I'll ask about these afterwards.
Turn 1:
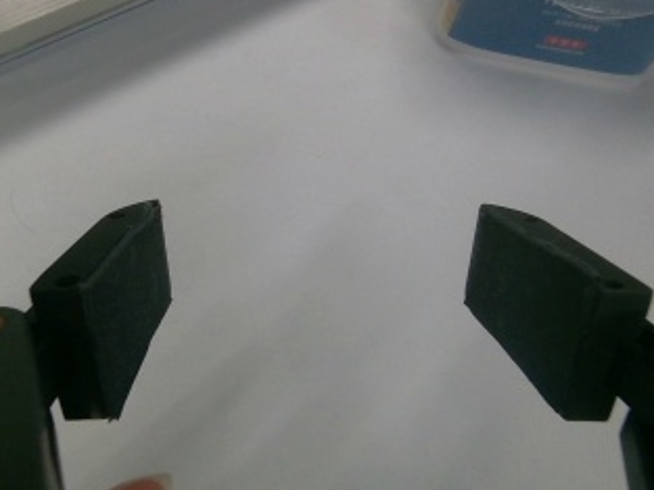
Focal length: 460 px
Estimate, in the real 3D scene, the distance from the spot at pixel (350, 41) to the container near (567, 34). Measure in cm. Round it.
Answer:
10 cm.
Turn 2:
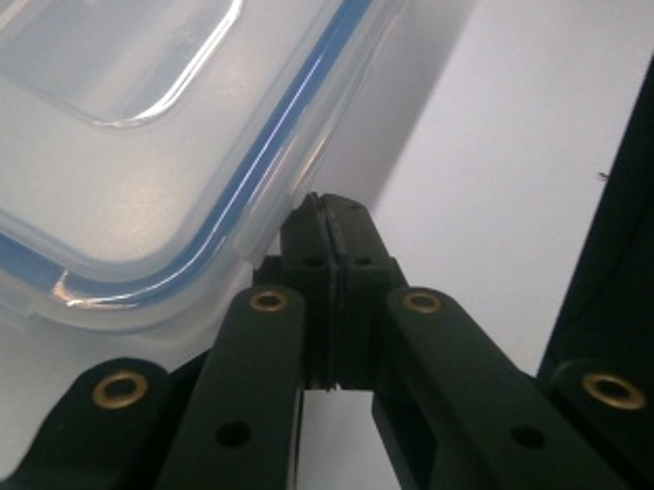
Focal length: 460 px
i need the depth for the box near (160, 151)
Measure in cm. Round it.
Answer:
14 cm.
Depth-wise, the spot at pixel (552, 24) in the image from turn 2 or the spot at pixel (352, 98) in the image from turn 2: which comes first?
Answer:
The spot at pixel (352, 98) in the image from turn 2.
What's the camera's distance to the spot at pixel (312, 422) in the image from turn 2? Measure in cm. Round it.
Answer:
12 cm.
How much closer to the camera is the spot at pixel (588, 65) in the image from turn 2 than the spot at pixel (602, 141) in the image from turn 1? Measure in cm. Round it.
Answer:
4 cm.
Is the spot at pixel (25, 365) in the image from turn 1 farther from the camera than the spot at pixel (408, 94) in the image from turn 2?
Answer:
No.
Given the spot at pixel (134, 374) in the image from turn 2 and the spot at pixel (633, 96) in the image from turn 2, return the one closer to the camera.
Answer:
The spot at pixel (134, 374) in the image from turn 2.
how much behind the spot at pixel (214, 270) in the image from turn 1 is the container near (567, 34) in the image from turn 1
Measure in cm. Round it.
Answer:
6 cm.
